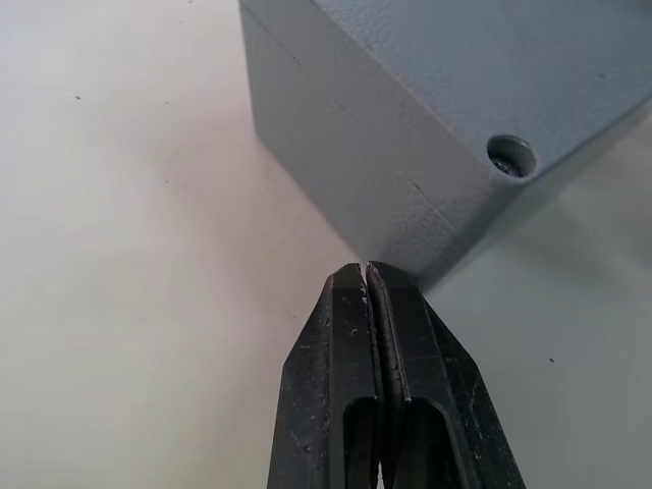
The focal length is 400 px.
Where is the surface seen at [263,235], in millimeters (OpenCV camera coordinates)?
(-17, -2, 110)

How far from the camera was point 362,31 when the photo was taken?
6.5cm

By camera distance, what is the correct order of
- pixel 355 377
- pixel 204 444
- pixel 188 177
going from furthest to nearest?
pixel 188 177
pixel 204 444
pixel 355 377

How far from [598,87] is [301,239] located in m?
0.073

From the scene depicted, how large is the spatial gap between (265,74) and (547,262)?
0.307 ft

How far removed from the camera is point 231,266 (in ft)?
0.345

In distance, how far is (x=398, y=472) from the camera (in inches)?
2.45

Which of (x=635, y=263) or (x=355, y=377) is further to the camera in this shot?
(x=635, y=263)

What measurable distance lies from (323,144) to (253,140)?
41 millimetres

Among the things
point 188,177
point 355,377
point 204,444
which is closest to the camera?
point 355,377

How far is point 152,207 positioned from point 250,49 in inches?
1.96

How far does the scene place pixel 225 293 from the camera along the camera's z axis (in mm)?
102

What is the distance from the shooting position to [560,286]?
0.372 ft

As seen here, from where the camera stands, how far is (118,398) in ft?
0.293

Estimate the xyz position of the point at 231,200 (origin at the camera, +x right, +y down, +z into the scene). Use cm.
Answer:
(-2.7, -1.2, 11.4)

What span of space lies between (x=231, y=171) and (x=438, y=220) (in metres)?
0.070

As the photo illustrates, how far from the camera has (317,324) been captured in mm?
75

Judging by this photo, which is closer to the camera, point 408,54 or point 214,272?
point 408,54

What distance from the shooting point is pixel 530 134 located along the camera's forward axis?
60mm

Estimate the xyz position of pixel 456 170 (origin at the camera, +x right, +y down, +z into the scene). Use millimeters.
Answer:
(20, -11, 62)

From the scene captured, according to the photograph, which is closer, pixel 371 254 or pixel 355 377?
pixel 355 377

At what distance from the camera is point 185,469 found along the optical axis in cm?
8.2
